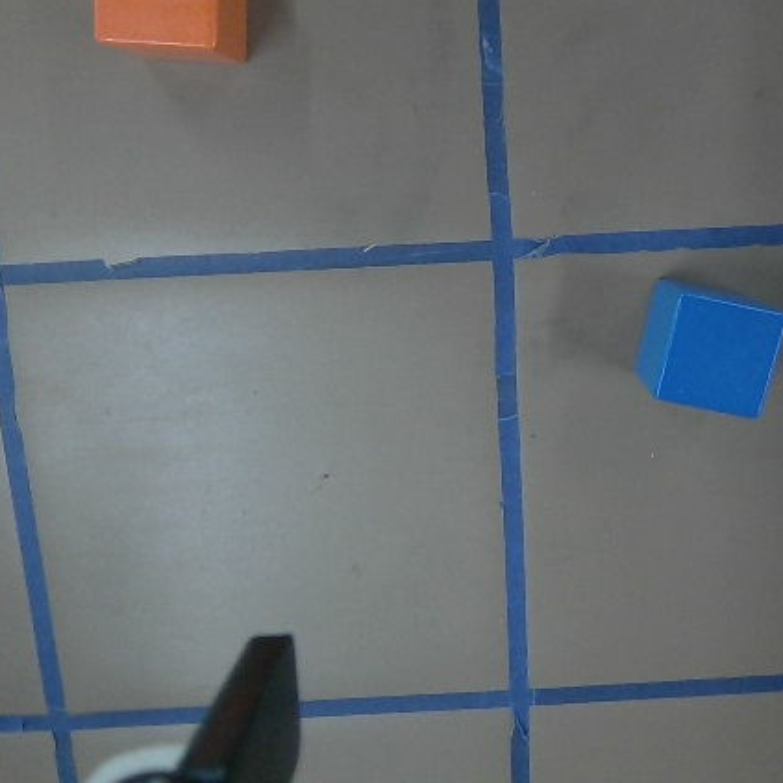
You point straight at the blue block at (713, 348) after moving 8.5 centimetres to the right and 2.9 centimetres up.
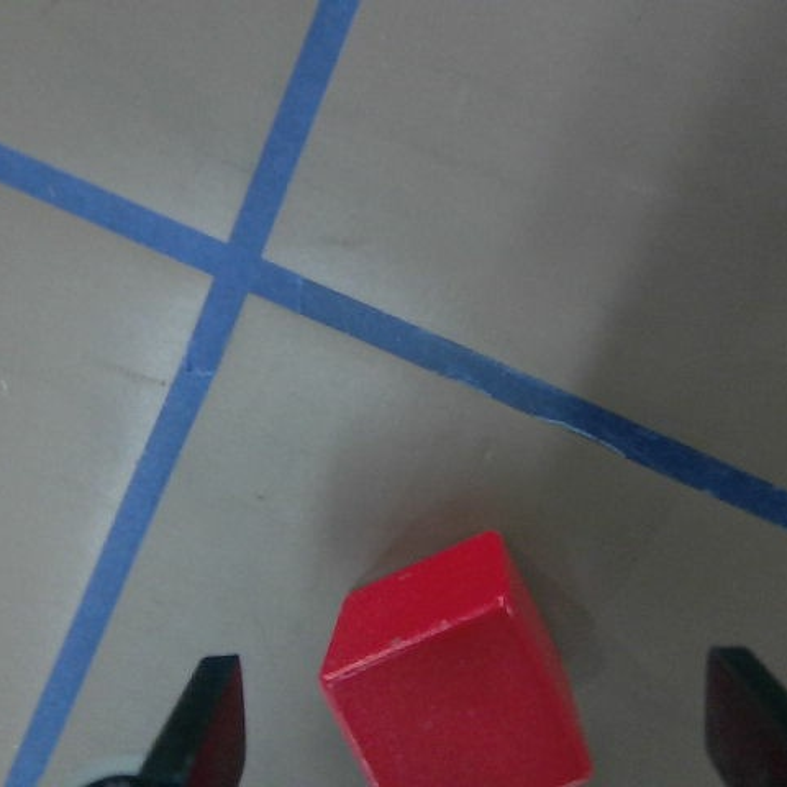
You point straight at the red block at (456, 682) after moving 0.2 centimetres to the left and 0.9 centimetres down.
